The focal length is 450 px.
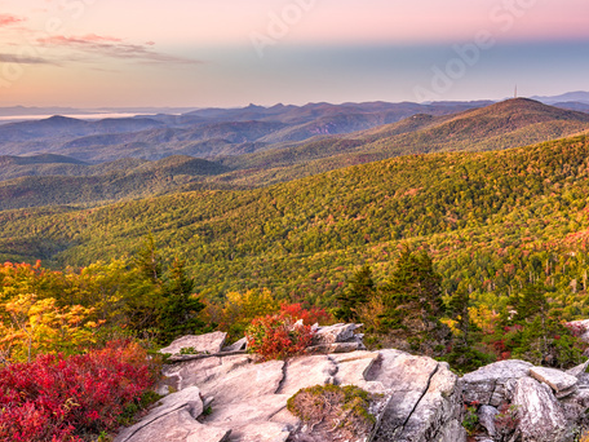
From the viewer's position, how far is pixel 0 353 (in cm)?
2153

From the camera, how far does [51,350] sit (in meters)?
27.3

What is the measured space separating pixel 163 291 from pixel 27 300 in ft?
59.6

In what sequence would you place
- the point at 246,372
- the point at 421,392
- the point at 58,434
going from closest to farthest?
1. the point at 58,434
2. the point at 421,392
3. the point at 246,372

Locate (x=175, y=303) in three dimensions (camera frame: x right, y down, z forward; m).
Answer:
(-10.06, 8.14, 45.99)

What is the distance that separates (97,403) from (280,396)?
7.47 metres

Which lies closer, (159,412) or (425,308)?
(159,412)

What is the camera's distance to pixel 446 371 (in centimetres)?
2272

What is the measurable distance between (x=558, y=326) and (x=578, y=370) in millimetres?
4641

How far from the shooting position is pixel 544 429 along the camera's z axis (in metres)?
24.0

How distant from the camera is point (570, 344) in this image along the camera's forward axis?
33925 mm

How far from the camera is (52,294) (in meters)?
42.2

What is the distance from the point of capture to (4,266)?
39.7 meters

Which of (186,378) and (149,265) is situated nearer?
(186,378)

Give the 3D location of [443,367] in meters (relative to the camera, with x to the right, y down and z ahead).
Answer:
(8.43, 8.24, 23.22)

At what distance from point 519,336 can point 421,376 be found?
60.5 ft

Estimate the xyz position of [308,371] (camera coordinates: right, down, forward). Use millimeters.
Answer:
(1151, 8296, 24423)

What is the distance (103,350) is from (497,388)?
22.8 m

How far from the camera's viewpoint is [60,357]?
22.5 m

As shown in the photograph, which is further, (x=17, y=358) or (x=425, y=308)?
(x=425, y=308)

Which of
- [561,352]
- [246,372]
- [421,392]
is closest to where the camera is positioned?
[421,392]

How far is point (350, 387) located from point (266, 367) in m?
6.79

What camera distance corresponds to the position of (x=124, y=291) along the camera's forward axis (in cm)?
4963
